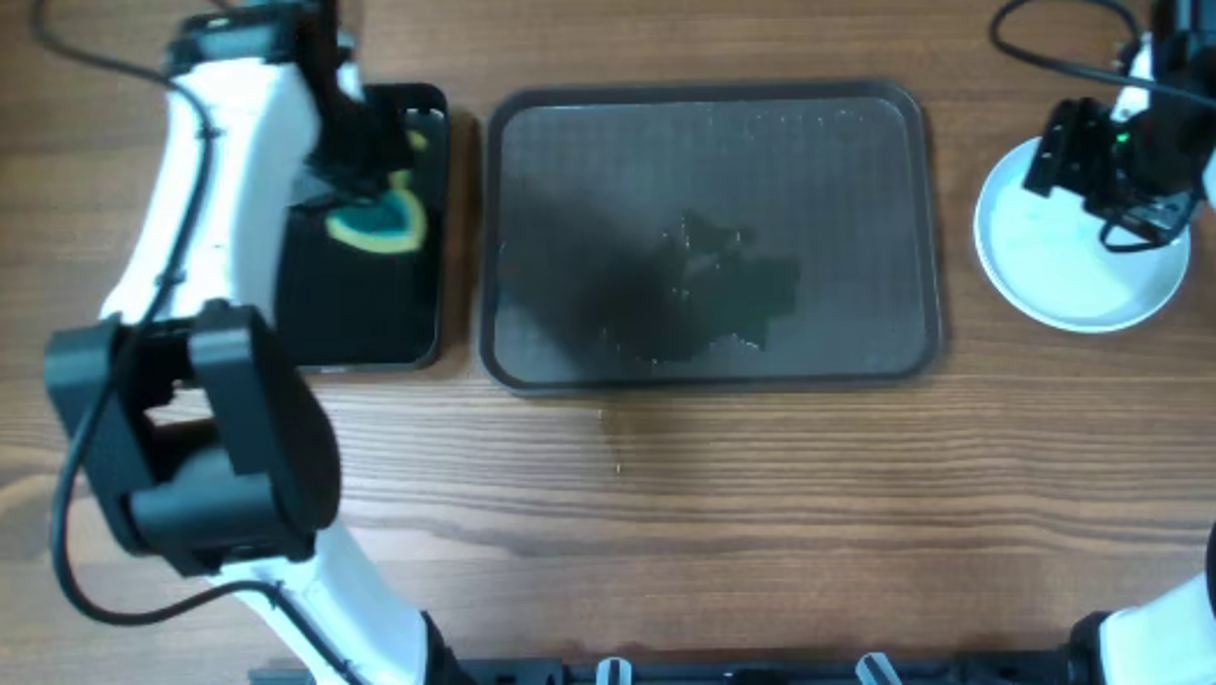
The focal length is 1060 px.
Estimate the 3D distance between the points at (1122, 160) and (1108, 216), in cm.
6.1
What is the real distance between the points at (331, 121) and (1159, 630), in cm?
59.1
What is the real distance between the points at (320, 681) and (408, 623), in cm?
6.0
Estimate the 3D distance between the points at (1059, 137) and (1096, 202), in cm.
5.5
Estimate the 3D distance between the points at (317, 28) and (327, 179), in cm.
16.1
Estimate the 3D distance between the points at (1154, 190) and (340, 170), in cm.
54.6
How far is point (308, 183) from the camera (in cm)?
76.2
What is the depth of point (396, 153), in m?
0.771
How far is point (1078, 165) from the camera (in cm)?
71.9
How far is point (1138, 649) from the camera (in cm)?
64.1
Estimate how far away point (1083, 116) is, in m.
0.722
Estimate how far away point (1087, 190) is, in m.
0.718
